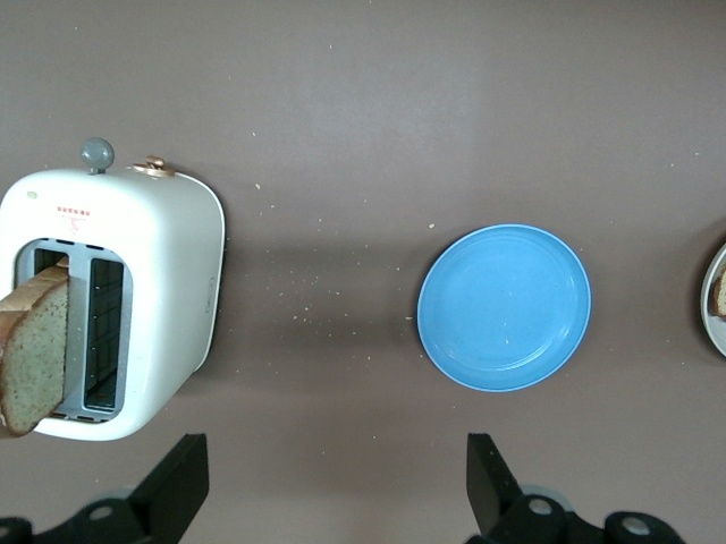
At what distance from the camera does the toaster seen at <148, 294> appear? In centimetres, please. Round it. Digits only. 34
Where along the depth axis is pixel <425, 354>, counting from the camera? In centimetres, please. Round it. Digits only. 53
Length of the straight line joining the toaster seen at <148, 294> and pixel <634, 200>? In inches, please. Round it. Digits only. 20
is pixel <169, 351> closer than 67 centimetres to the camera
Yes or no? Yes.
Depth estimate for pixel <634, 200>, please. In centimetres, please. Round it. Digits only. 50
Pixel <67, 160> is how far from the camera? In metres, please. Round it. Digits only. 0.47
